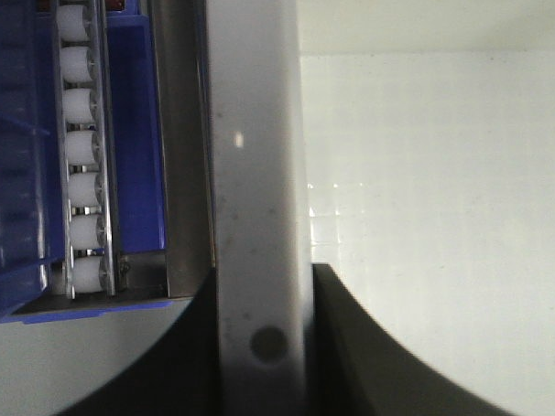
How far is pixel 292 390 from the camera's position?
8.5 cm

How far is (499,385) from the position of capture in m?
0.315

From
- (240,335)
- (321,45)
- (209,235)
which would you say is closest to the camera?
(240,335)

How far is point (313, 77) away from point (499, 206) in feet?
0.507

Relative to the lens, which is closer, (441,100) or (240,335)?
(240,335)

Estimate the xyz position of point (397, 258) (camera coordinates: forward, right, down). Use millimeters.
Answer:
(307, 80, 33)

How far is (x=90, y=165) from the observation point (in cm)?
37.2

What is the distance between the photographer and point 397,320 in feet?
1.027

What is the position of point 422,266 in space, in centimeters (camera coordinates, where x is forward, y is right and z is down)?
(30.6, 9.6, 3.9)

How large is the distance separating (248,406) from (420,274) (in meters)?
0.245

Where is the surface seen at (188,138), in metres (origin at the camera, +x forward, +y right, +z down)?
(0.368, -0.073, -0.057)

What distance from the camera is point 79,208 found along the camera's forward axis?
37.3 cm

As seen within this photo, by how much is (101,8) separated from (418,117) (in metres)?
0.276

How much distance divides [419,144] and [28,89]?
0.281 meters

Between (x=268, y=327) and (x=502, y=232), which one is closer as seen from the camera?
(x=268, y=327)

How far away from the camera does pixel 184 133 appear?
369 mm

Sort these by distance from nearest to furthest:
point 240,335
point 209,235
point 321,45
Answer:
point 240,335 → point 321,45 → point 209,235

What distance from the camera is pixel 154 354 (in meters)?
0.083

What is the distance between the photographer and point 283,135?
0.280 ft

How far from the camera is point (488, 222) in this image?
312 mm

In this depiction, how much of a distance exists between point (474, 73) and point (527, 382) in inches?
8.39

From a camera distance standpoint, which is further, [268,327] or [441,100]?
[441,100]
